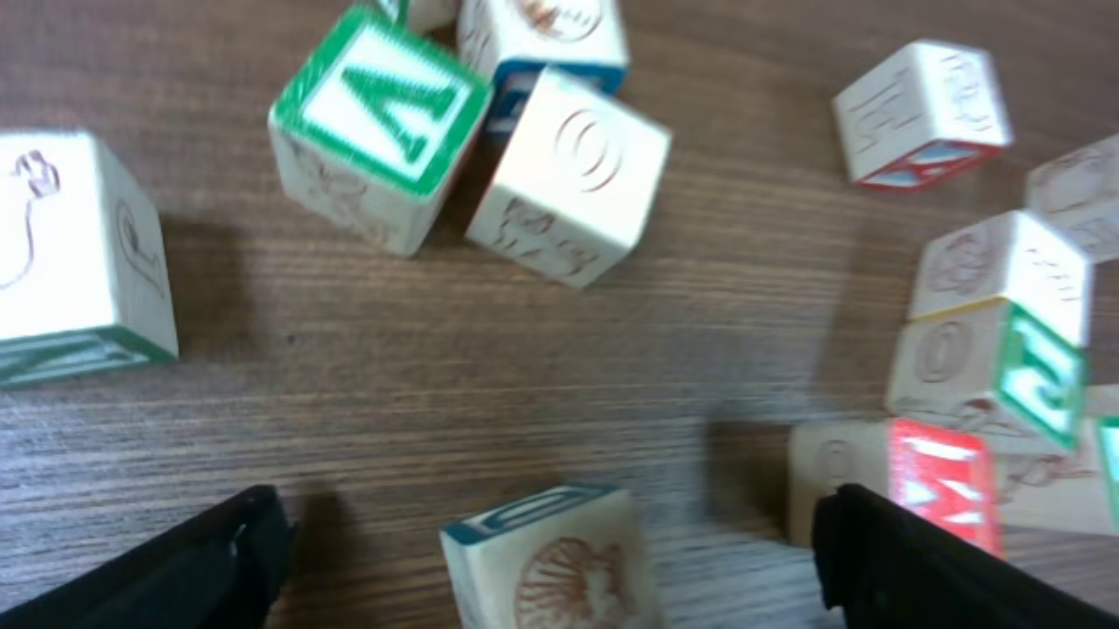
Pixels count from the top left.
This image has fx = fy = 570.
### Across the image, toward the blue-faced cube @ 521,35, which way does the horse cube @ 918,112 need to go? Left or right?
Left

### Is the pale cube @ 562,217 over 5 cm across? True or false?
False

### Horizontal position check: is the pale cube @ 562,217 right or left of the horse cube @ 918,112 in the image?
Left

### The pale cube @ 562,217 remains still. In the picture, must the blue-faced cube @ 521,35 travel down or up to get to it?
Down

